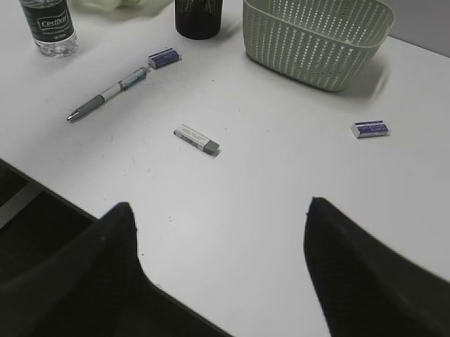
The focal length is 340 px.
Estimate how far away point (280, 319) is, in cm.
31.6
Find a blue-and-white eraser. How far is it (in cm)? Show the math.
Pixel: (377, 128)
Endpoints: (352, 131), (388, 127)
Apparent size = √((388 - 352)² + (131 - 127)²) = 36 px
Actual size ≈ 4.8 cm
Distance from the camera = focal length · actual size / apparent size = 340 · 4.8 / 36 = 45.3 cm
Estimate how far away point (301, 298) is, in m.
0.330
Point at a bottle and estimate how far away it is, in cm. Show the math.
Pixel: (49, 19)
Endpoints: (32, 31), (71, 20)
Apparent size = √((71 - 32)² + (31 - 20)²) = 41 px
Actual size ≈ 5.5 cm
Distance from the camera = focal length · actual size / apparent size = 340 · 5.5 / 41 = 45.6 cm
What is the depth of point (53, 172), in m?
0.394
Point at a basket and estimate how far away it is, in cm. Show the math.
Pixel: (318, 42)
Endpoints: (245, 45), (380, 45)
Apparent size = 380 - 245 = 135 px
Actual size ≈ 19.0 cm
Distance from the camera = focal length · actual size / apparent size = 340 · 19.0 / 135 = 47.9 cm
